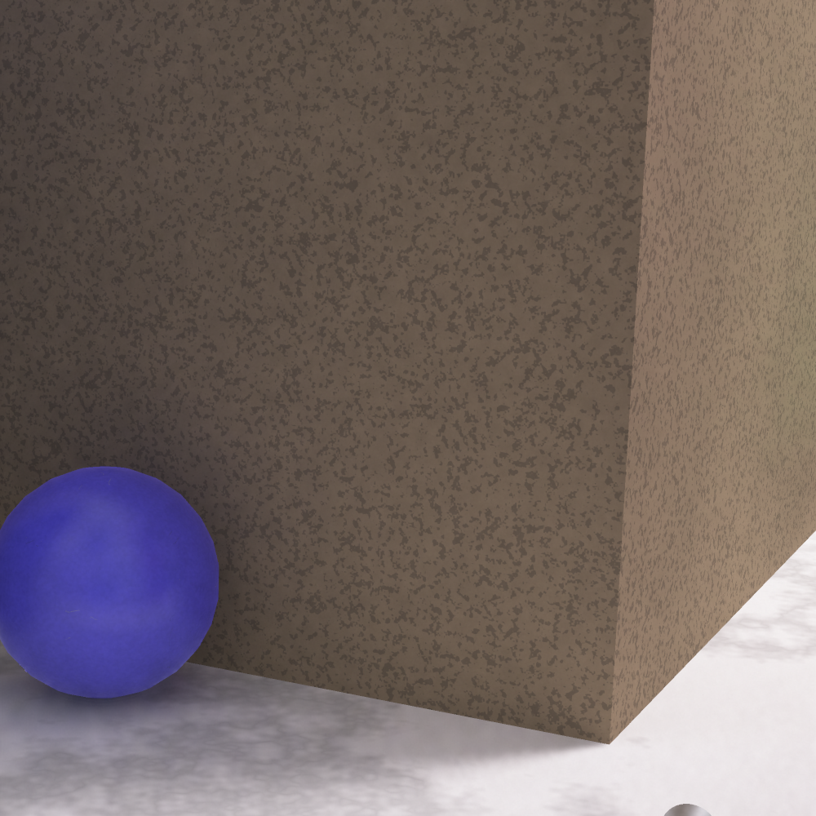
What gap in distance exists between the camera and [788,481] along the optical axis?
16.88 inches

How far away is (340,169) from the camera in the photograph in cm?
31.4

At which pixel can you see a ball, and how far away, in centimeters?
[105,582], 30.2 centimeters

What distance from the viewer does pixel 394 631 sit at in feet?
1.063

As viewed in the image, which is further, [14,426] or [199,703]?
[14,426]

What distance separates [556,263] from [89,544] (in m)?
0.095

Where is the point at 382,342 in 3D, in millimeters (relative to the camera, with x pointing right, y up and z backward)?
(-5, 12, -316)

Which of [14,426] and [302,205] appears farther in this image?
[14,426]

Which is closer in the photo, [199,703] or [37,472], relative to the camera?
[199,703]

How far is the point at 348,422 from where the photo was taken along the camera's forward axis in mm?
322

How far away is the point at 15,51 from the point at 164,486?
93 mm

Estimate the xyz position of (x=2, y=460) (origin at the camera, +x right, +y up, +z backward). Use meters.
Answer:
(-0.084, -0.011, -0.357)

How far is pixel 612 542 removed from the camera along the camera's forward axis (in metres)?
0.303

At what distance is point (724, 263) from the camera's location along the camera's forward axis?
1.138 ft

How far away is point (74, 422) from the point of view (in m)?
0.348

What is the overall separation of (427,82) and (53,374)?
0.100m

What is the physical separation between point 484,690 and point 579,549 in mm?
34

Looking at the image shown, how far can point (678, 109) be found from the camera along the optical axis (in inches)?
12.03
